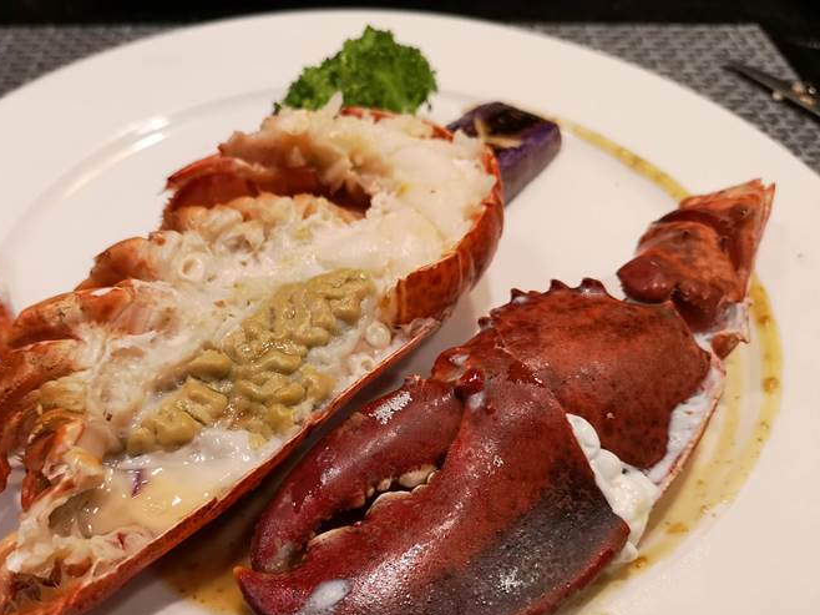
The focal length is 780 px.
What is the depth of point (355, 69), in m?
0.271
